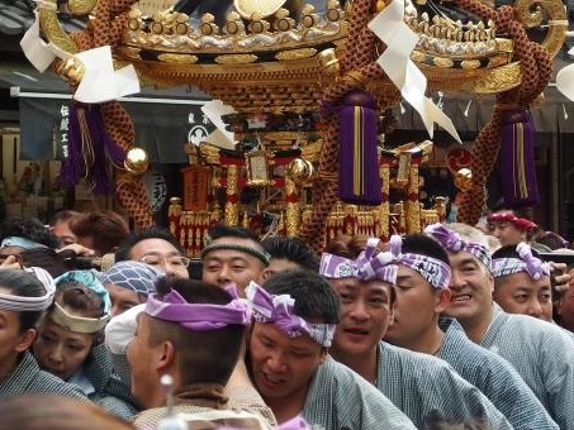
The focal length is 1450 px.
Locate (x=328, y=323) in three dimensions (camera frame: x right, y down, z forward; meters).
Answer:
(0.11, 0.28, 3.80)

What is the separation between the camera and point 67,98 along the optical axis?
1034 cm

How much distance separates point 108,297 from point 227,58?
295 cm

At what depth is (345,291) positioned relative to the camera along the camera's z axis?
438cm

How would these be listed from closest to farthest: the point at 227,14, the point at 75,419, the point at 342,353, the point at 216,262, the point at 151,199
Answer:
the point at 75,419, the point at 342,353, the point at 216,262, the point at 227,14, the point at 151,199

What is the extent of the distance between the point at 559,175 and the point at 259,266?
1150 centimetres

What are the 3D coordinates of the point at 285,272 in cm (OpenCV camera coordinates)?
(0, 16, 404)

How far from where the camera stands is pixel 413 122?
1288cm

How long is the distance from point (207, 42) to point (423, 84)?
1174 millimetres

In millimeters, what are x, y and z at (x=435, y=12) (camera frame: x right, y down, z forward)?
(897, -1230, 8724)

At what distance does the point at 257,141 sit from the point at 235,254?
2.53 metres

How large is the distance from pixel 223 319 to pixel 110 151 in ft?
14.4

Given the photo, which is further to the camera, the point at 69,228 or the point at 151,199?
the point at 151,199

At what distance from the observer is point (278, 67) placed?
288 inches

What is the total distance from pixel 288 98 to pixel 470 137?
726 centimetres

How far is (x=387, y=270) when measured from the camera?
4.44 meters

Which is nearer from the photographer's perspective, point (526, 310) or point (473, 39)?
point (526, 310)

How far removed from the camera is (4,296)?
392 cm

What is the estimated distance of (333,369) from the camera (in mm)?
3936

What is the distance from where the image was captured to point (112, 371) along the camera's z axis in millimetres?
4372

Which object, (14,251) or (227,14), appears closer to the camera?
(14,251)

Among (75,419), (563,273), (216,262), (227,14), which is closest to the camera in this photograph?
(75,419)

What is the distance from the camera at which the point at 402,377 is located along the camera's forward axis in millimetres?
4318
